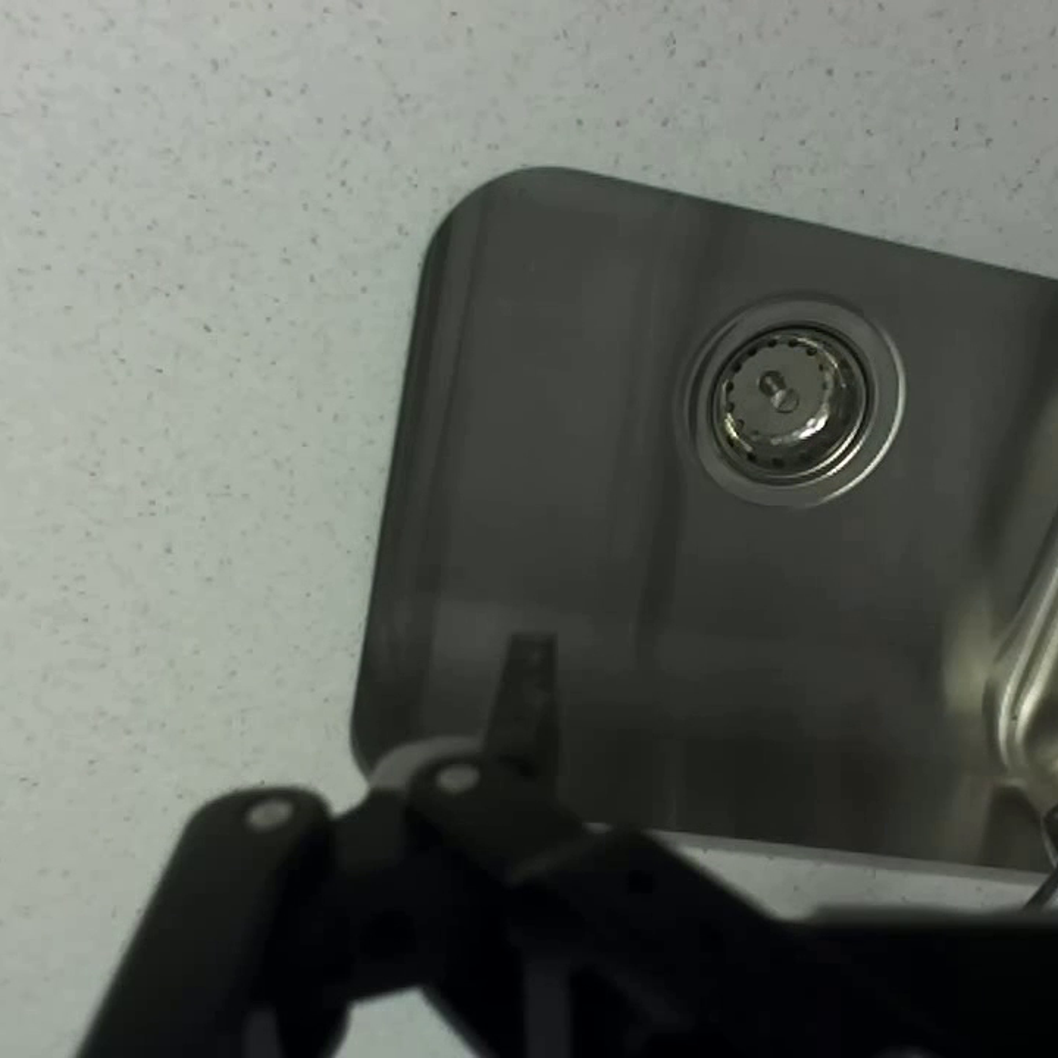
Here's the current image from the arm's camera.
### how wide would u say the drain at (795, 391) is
113 millimetres

